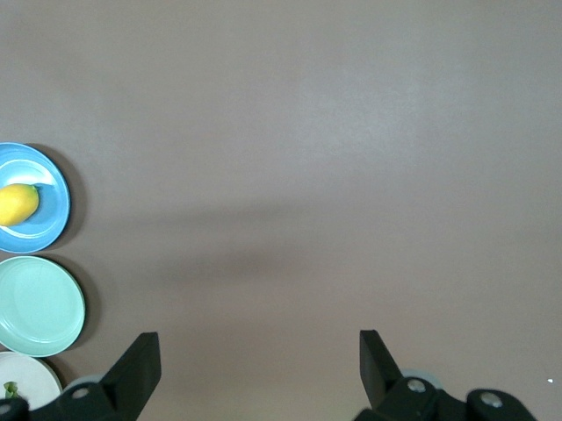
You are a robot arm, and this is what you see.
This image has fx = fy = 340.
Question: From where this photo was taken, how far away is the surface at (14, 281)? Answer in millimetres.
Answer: 641 millimetres.

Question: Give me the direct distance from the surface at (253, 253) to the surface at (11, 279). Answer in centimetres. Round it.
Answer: 47 centimetres.

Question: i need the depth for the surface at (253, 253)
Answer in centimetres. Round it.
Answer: 61 centimetres.

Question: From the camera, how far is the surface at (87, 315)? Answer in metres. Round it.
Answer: 0.65 metres.

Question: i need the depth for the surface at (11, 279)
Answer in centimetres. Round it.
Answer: 64 centimetres.

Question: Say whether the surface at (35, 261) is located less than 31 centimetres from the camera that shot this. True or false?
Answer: False.

